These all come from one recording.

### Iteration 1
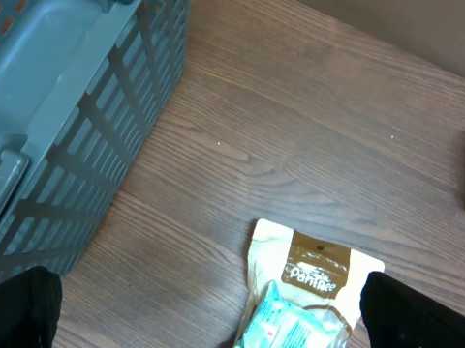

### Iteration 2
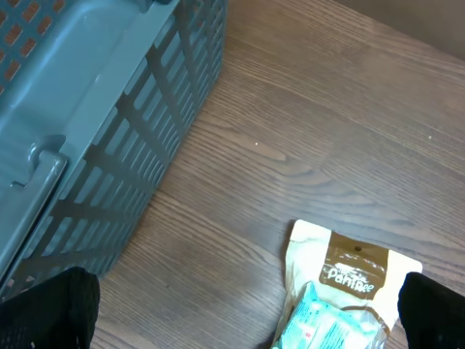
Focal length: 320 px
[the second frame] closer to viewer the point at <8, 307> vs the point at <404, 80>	the point at <8, 307>
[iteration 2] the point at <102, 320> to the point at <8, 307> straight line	0.367 m
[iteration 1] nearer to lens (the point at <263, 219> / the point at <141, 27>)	the point at <141, 27>
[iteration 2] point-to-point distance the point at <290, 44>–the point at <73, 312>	0.451 m
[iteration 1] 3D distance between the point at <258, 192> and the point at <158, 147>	0.147 m
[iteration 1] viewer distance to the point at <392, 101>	0.462 m
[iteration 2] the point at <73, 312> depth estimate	0.088 m
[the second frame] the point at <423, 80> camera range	0.437 m
